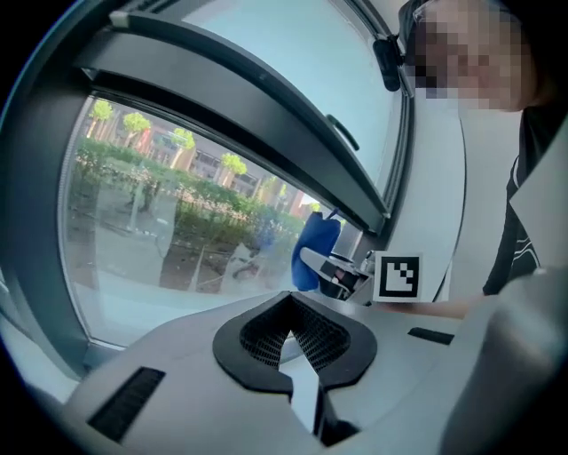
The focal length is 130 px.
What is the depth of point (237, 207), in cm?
27.3
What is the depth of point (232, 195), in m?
0.259
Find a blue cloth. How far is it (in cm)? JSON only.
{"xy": [320, 233], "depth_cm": 23.0}
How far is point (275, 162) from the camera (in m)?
0.224
